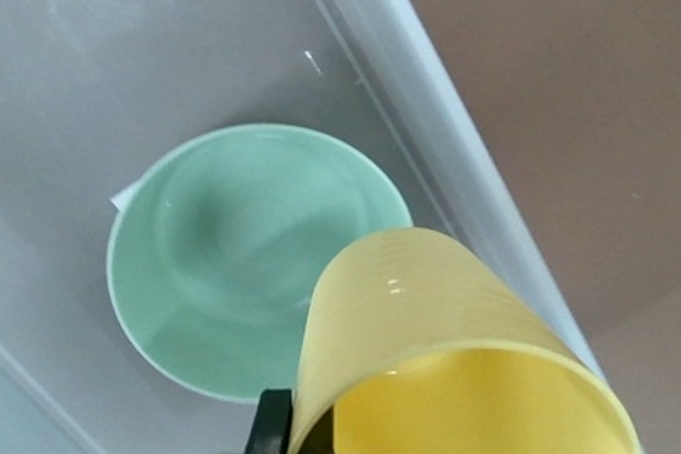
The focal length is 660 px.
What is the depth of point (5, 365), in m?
0.306
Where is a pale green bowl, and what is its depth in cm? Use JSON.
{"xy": [222, 258], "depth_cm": 30.5}
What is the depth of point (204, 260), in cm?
30.4
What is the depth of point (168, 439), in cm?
33.5
